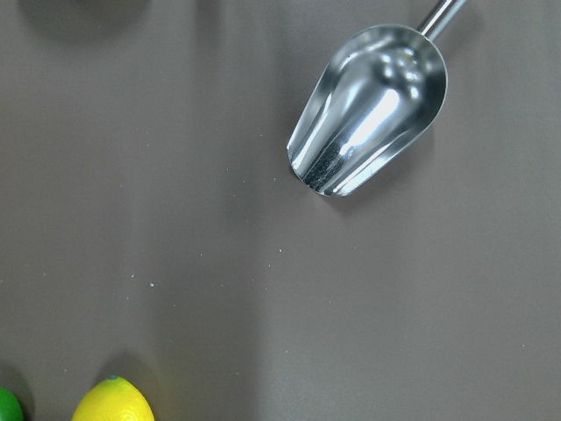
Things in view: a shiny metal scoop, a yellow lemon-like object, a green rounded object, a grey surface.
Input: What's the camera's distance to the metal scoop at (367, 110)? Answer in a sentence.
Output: From where the picture was taken, the metal scoop at (367, 110) is about 34 cm away.
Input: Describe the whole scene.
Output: A shiny metal scoop lies on a plain grey surface, with its handle running off the top edge of the photo. A yellow object resembling a lemon and a green rounded object are partly visible at the bottom left. The rest of the surface is mostly bare, with a few tiny specks and some soft shadows.
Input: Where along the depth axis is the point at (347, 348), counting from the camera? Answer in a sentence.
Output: From the lens, the point at (347, 348) is about 35 cm away.
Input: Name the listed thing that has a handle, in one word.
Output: Scoop
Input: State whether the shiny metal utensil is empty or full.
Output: It is empty.
